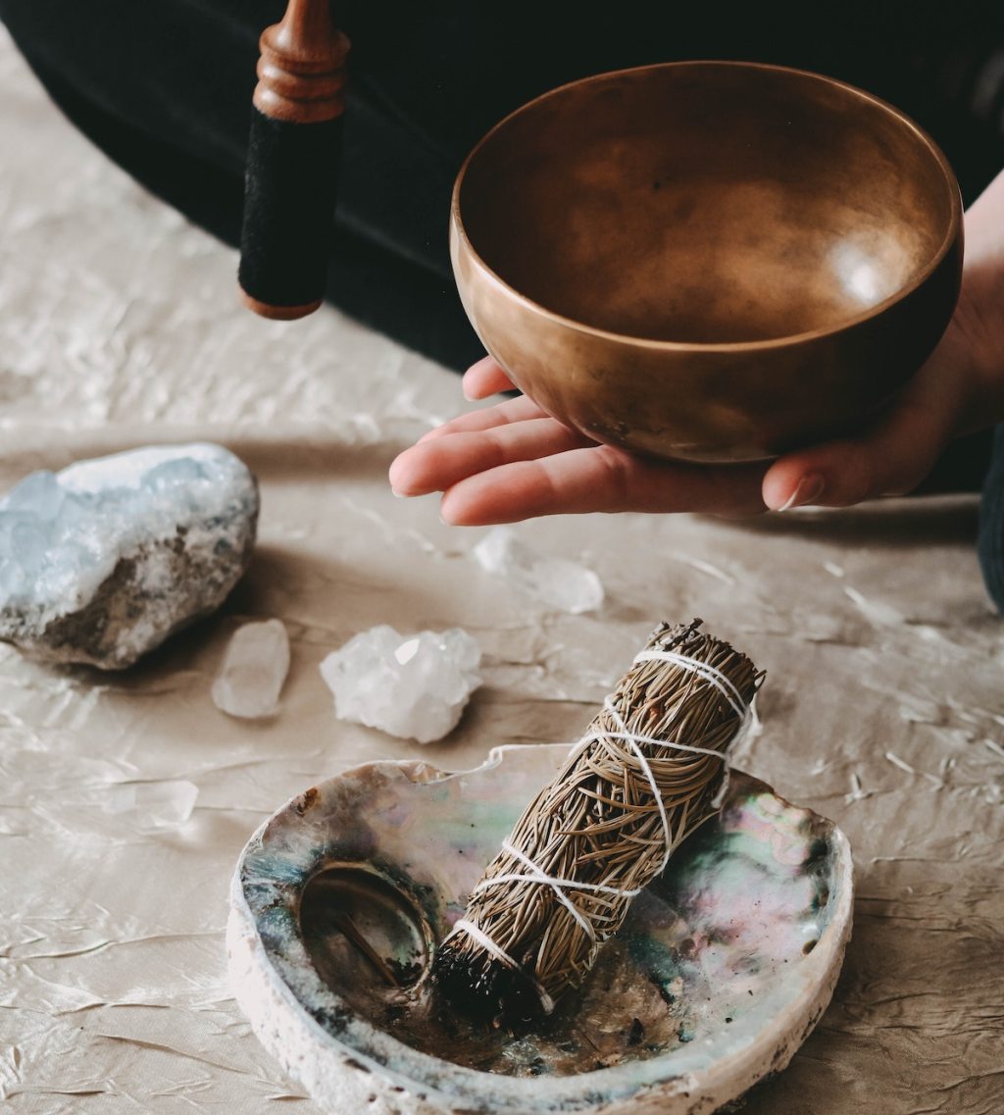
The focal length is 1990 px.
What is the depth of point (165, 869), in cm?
56.7
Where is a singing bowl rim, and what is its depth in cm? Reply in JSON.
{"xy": [718, 348], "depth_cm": 47.3}
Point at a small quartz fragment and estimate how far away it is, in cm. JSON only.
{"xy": [405, 681], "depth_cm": 60.6}
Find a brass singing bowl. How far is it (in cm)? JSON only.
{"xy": [709, 253], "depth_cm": 59.2}
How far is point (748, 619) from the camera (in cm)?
66.2
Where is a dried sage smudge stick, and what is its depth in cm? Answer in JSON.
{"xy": [600, 828], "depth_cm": 50.7}
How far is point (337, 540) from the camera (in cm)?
69.0
